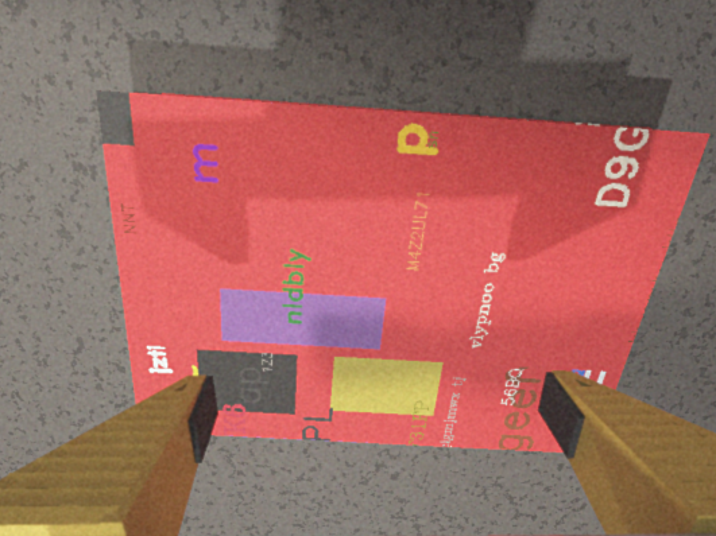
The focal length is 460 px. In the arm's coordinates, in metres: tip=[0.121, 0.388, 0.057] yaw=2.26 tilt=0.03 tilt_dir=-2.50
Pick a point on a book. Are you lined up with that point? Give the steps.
Book: pixel (383, 260)
Spot straight below the gripper: (365, 312)
Gap right in the picture ≈ 0.006 m
Gap up in the picture ≈ 0.018 m
Picture right, in the arm's axes = (cos(yaw), sin(yaw)) = (cos(2.26), sin(2.26)) = (-0.636, 0.772)
Picture up, in the arm's axes = (-sin(yaw), cos(yaw)) = (-0.772, -0.636)
Move = gap right × picture right + gap up × picture up = 0.006 × (-0.636, 0.772) + 0.018 × (-0.772, -0.636) = (-0.018, -0.007) m
Goal = tip + move = (0.121, 0.388) + (-0.018, -0.007) = (0.103, 0.381) m
Distance to move = √((-0.018)² + (-0.007)²) = 0.019 m
Lined up (within 0.02 m)? 0.019 < 0.02, so yes
